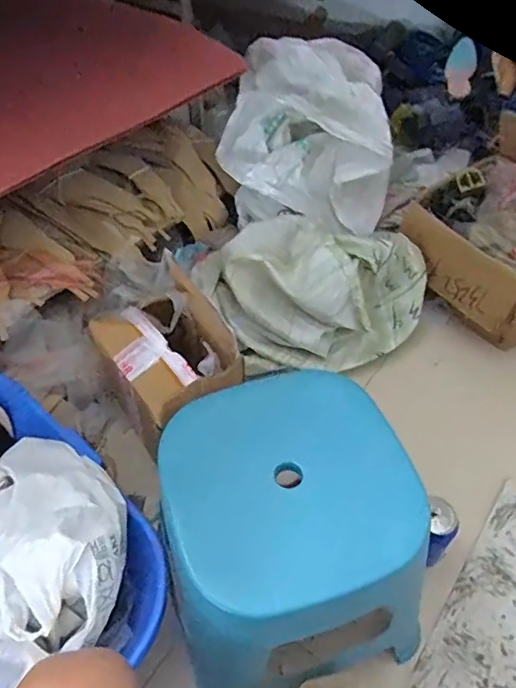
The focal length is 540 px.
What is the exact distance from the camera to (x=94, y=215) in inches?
41.85

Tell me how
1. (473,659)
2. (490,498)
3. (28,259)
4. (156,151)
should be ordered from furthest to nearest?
(156,151) > (28,259) > (490,498) > (473,659)

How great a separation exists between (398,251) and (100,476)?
2.273 ft

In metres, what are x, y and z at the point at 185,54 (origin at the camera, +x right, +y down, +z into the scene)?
(-0.158, -0.629, 1.168)

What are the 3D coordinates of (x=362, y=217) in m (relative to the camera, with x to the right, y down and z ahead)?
(0.245, -0.297, 1.268)

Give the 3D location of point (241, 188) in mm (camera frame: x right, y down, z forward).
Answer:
(-38, -356, 1232)

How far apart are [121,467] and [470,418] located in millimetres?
612

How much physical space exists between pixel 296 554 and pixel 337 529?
0.154 feet

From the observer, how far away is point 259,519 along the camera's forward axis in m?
0.542

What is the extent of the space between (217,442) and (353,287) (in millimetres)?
476

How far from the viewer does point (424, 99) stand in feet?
4.908

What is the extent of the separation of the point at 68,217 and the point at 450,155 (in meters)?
1.023

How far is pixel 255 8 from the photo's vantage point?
1851 millimetres

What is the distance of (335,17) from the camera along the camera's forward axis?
192.4 centimetres

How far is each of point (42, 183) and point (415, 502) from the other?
872mm

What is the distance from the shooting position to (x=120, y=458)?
2.996 ft

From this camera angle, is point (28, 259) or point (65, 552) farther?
point (28, 259)

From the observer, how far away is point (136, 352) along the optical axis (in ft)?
2.696

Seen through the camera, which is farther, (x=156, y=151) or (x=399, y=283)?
(x=156, y=151)

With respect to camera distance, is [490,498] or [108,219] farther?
[108,219]

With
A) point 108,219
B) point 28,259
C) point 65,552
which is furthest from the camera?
point 108,219

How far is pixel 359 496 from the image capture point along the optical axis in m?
0.542

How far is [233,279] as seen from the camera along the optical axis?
943 mm
